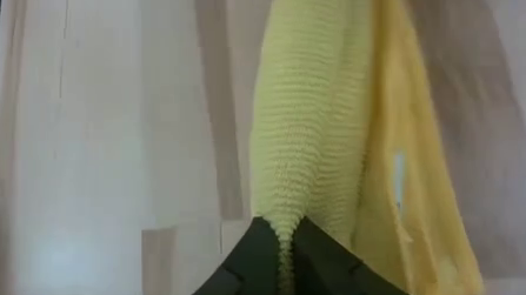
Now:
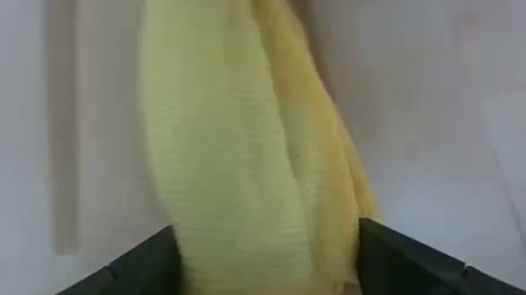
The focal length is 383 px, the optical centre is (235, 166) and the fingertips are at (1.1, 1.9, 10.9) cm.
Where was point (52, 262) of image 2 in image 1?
[220, 226]
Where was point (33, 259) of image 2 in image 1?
[204, 223]
